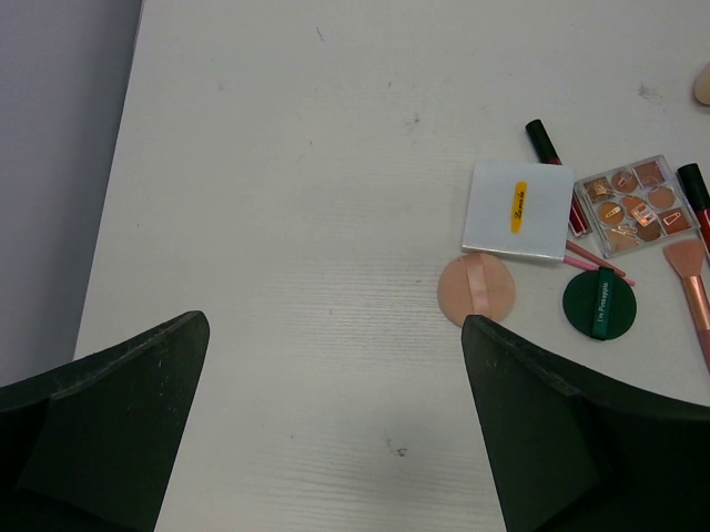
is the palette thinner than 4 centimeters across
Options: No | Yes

No

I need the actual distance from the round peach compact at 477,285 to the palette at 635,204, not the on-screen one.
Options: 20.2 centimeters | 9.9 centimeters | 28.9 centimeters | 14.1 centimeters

14.1 centimeters

